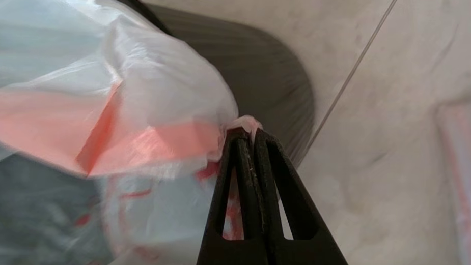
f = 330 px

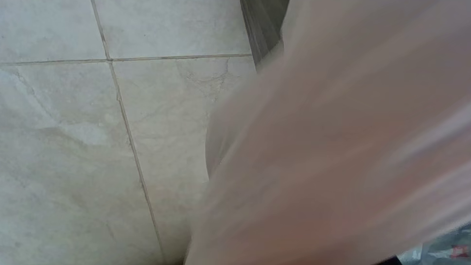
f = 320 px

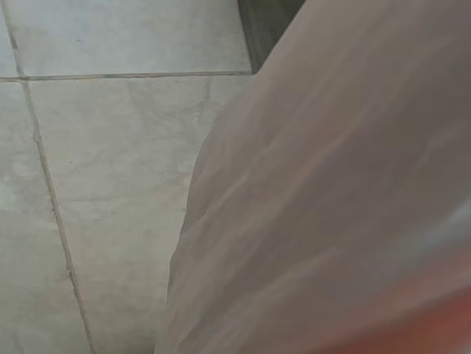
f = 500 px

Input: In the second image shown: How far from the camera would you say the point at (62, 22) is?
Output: Roughly 11.4 inches
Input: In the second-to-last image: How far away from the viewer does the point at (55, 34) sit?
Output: Roughly 11.6 inches
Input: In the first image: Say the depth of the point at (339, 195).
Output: Roughly 16.2 inches
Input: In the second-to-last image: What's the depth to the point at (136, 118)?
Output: Roughly 14.0 inches
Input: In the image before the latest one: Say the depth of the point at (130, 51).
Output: Roughly 12.3 inches
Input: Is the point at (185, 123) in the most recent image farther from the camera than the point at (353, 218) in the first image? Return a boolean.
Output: False
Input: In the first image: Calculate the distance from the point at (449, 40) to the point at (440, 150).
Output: Roughly 4.5 inches
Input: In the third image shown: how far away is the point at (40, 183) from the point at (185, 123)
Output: Roughly 4.5 inches
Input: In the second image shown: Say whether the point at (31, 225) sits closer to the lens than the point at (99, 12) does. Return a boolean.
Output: False
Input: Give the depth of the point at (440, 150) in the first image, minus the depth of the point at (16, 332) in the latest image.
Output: -3.6 inches
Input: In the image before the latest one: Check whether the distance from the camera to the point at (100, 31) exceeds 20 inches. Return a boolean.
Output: False
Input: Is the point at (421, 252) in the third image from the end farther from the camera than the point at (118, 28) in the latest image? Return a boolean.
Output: True
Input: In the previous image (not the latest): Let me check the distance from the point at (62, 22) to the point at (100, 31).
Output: Roughly 1.2 inches
